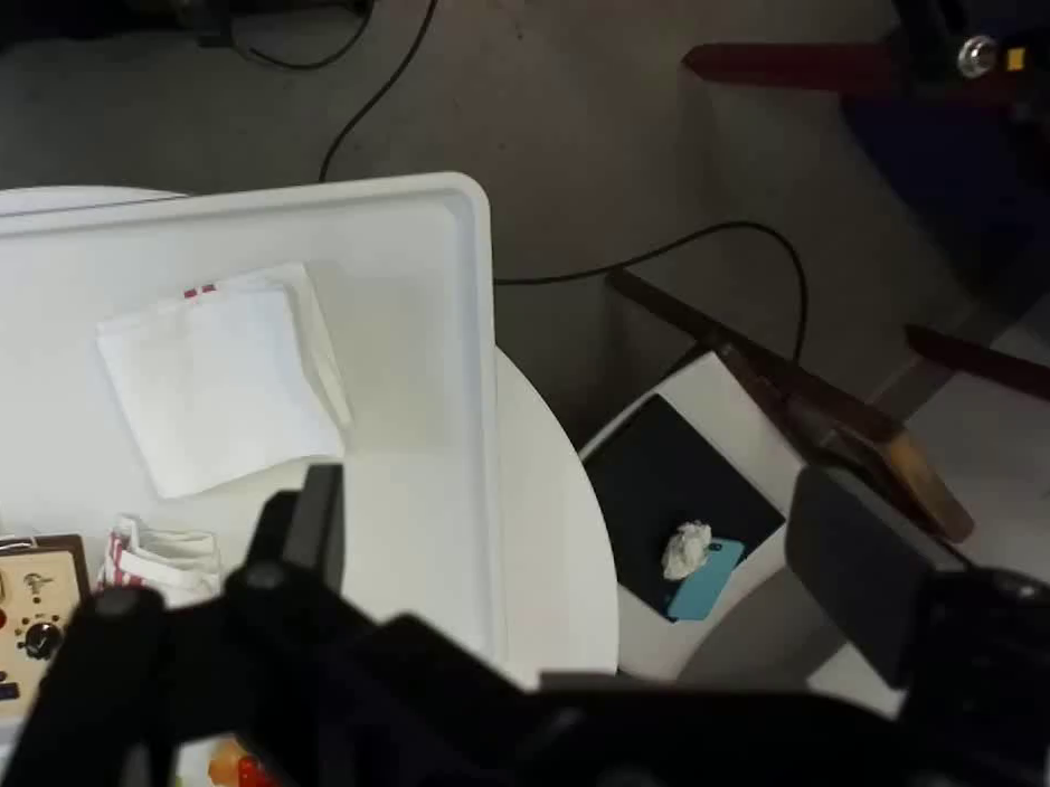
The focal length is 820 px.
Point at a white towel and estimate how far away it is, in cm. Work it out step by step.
Position in the image: (216, 381)
Opposite edges: (124, 411), (333, 355)
Size in pixels = √((333 − 124)² + (411 − 355)²) = 216 px
True size ≈ 16.4 cm
Depth = focal length × true size / size in pixels = 820 × 16.4 / 216 = 62.3 cm
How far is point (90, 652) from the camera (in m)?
0.097
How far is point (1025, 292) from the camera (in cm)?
162.8
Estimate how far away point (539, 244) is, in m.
1.458
